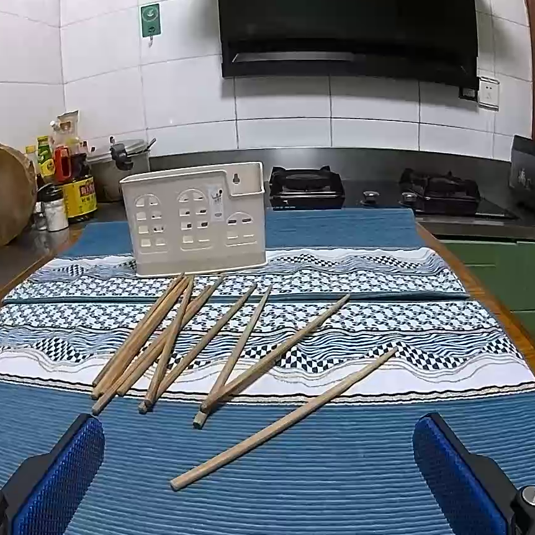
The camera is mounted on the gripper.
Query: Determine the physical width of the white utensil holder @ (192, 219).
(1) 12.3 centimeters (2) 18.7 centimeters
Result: 2
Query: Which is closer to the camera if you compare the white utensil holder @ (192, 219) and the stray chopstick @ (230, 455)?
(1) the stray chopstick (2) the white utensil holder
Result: 1
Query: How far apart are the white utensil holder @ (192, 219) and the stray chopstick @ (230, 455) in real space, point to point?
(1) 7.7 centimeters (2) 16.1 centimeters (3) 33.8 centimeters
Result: 3
